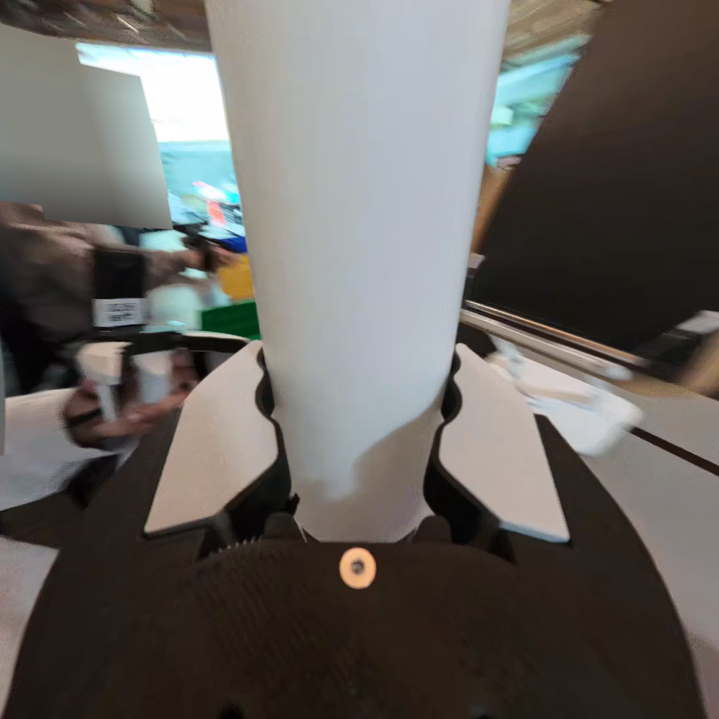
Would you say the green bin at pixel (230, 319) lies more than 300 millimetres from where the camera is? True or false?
true

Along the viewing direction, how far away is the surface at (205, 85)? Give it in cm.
483.3 centimetres

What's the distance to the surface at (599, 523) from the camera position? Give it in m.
0.062 metres

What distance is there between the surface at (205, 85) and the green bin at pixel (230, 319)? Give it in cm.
636.2 centimetres

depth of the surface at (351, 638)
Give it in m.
0.043 metres

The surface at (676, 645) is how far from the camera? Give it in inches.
1.8 inches

